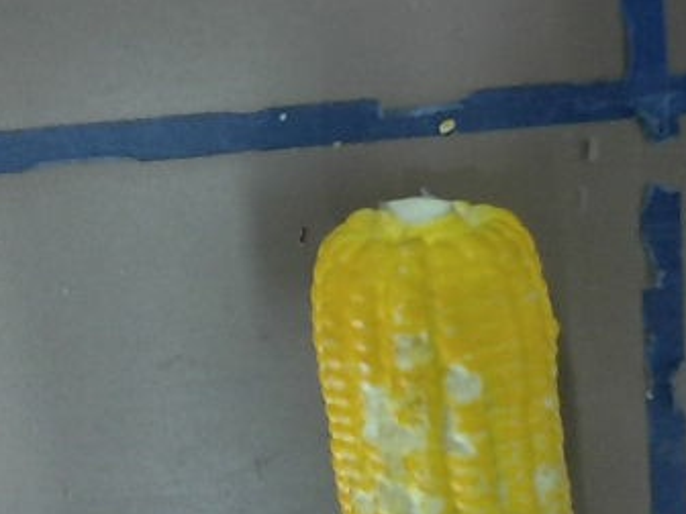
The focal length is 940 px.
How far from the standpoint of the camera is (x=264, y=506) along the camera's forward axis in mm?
232

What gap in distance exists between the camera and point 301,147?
0.207m

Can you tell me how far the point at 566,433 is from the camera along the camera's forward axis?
0.736ft

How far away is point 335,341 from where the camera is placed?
7.07 inches

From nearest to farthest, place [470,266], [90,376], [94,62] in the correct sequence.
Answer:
[470,266]
[94,62]
[90,376]

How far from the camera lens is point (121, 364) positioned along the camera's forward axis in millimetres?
223

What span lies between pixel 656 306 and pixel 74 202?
0.439 ft

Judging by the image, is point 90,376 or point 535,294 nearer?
point 535,294

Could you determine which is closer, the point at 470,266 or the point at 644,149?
the point at 470,266

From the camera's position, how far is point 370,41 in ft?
0.657

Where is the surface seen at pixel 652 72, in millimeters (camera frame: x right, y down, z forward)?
(67, -40, 200)

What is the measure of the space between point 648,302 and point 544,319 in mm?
46

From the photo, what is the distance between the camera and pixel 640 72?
0.656ft

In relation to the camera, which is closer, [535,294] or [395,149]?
[535,294]

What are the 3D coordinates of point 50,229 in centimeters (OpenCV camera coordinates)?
(-6.5, -0.6, 21.5)

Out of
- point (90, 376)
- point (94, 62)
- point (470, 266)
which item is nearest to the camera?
point (470, 266)

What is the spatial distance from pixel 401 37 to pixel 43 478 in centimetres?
13.4

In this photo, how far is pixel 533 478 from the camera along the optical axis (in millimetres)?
181

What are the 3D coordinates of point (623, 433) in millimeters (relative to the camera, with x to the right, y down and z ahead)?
(67, 42, 224)

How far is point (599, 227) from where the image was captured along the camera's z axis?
210 mm

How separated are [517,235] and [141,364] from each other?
0.095 metres

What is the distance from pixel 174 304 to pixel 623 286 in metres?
0.103

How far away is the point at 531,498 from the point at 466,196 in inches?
2.60
